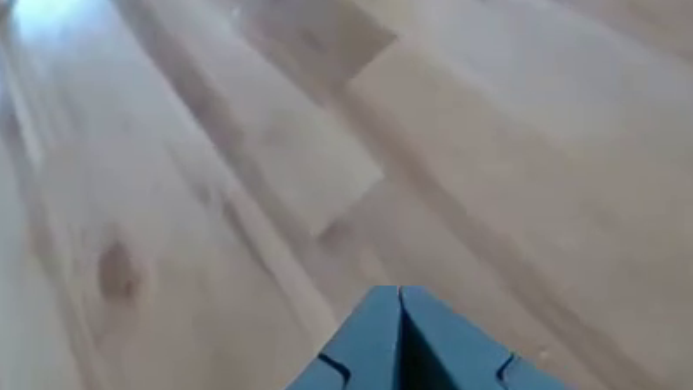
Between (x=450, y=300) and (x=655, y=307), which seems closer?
(x=655, y=307)

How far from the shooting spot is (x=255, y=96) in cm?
25.2

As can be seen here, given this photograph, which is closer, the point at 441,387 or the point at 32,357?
the point at 441,387

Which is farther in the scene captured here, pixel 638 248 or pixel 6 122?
pixel 6 122

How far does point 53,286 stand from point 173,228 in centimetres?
6.6

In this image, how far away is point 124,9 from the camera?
1.158 feet

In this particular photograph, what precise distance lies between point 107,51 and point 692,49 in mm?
299

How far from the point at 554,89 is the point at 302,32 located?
0.12 metres

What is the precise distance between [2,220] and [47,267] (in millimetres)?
60

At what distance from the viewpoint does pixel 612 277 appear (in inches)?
5.79

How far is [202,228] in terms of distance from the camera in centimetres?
22.4

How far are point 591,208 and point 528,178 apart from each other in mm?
21

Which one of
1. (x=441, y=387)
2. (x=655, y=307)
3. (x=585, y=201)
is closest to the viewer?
(x=441, y=387)

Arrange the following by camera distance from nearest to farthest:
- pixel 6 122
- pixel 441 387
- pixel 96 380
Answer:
pixel 441 387 → pixel 96 380 → pixel 6 122

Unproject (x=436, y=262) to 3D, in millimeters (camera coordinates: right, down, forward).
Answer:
(28, 21, 172)

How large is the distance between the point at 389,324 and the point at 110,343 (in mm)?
165

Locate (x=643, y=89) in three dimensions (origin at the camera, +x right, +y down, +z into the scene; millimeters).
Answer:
(90, -32, 171)

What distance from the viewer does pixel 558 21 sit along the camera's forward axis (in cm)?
19.8

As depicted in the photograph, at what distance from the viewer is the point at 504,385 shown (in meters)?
0.07

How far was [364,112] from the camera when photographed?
0.712 feet

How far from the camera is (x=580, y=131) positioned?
0.17m

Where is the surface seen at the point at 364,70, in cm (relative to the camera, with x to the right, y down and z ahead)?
(0.8, -5.0, 22.9)

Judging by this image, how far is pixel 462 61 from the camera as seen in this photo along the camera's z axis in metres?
0.21
